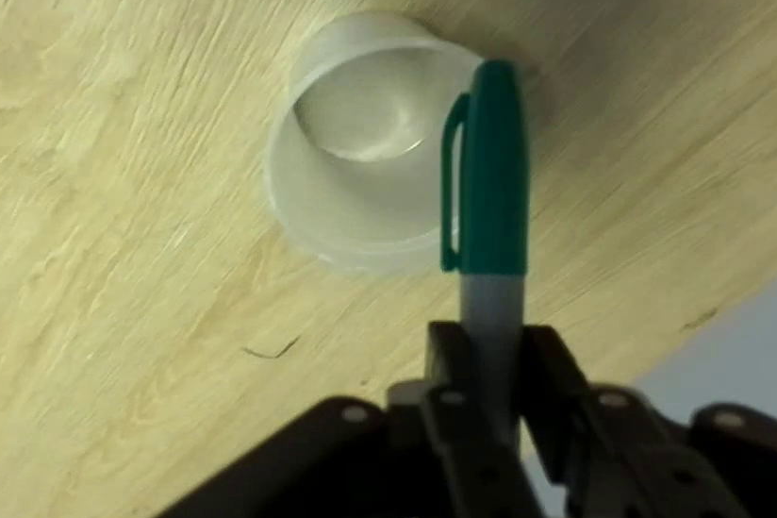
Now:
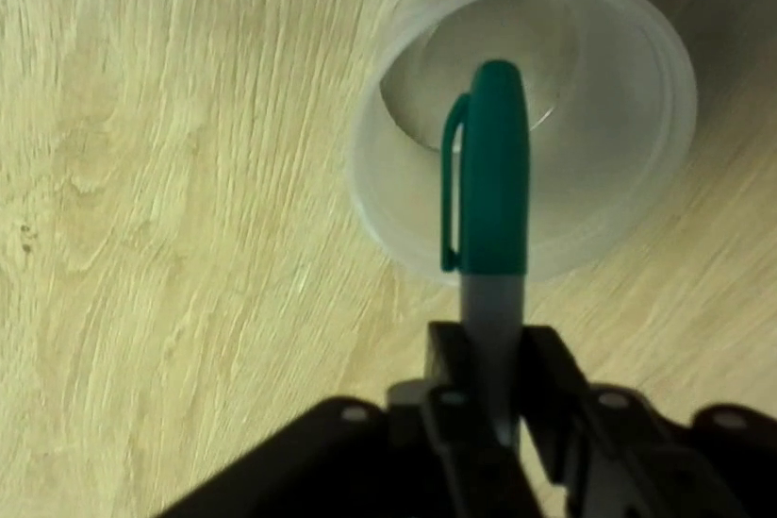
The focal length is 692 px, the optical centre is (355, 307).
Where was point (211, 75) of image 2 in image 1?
[152, 39]
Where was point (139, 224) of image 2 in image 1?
[43, 150]
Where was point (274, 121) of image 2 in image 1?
[196, 92]
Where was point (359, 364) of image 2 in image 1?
[212, 322]
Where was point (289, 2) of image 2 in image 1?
[236, 0]
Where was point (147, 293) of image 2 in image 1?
[31, 217]
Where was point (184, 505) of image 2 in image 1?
on the gripper
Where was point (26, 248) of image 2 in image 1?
out of view
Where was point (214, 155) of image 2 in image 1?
[134, 107]
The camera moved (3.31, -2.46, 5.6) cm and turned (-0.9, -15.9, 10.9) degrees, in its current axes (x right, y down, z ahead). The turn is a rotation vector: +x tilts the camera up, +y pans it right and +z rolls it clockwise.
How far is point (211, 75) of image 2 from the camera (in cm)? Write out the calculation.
In image 1: (152, 39)
Lens distortion: small
Corrected for the turn = (152, 39) rotated by (0.9, 15.9, -10.9) degrees = (303, 64)
Disparity in x = 303 − 211 = 92 px
Pixels from centre = 303 − 355 = -52 px
Depth = (focal length × move right − pixels from centre × move ahead) ÷ disparity = (692 × 3.31 − (-52) × 5.6) ÷ 92 = (2290.52 − (-291.2)) ÷ 92 = 2581.72 ÷ 92 = 28.1 cm
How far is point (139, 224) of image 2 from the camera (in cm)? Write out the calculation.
In image 1: (43, 150)
Lens distortion: small
Corrected for the turn = (43, 150) rotated by (0.9, 15.9, -10.9) degrees = (229, 192)
Disparity in x = 229 − 139 = 90 px
Pixels from centre = 229 − 355 = -126 px
Depth = (focal length × move right − pixels from centre × move ahead) ÷ disparity = (692 × 3.31 − (-126) × 5.6) ÷ 90 = (2290.52 − (-705.6)) ÷ 90 = 2996.12 ÷ 90 = 33.3 cm
